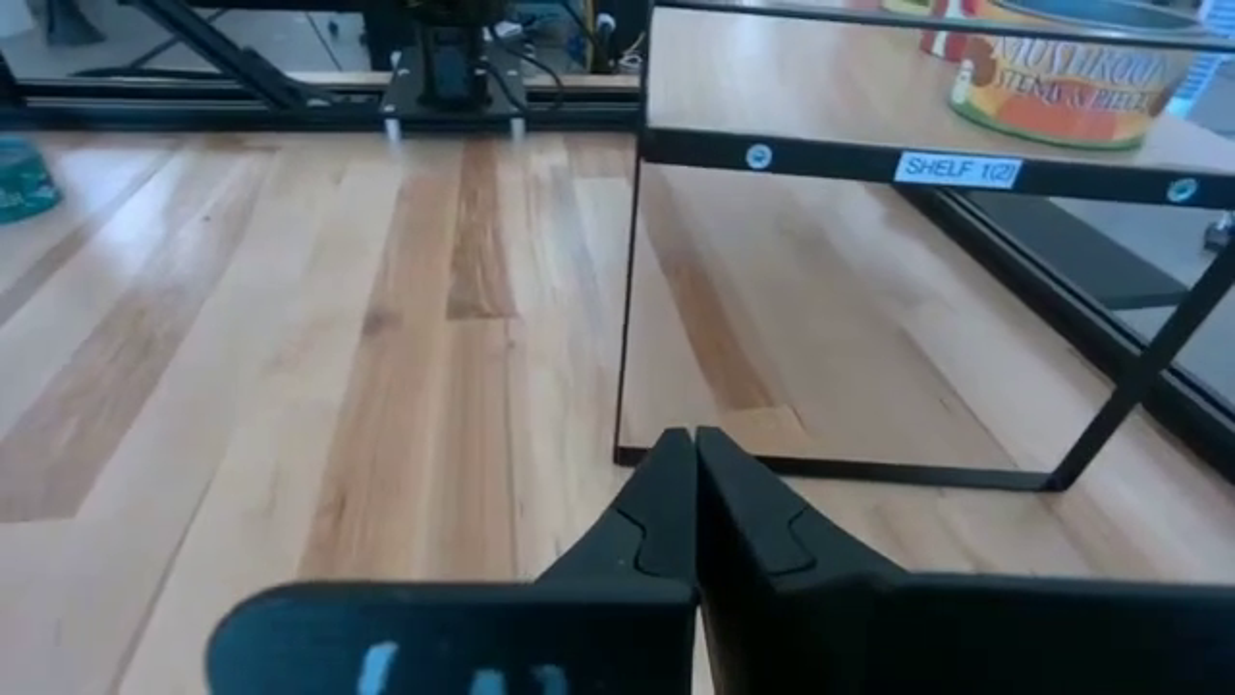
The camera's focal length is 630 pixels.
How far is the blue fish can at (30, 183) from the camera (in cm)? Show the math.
True size ≈ 4.7 cm
Opposite edges: (30, 145), (30, 217)
Size in the image = 217 - 145 = 72 px
Distance from the camera = focal length · true size / size in the image = 630 · 4.7 / 72 = 41.1 cm
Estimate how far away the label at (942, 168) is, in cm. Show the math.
True size ≈ 3.6 cm
Opposite edges: (899, 166), (1018, 174)
Size in the image = √((1018 - 899)² + (174 - 166)²) = 119 px
Distance from the camera = focal length · true size / size in the image = 630 · 3.6 / 119 = 19.1 cm
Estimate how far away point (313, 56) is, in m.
0.84
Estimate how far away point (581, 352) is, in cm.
33.4
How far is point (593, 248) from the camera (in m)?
0.42
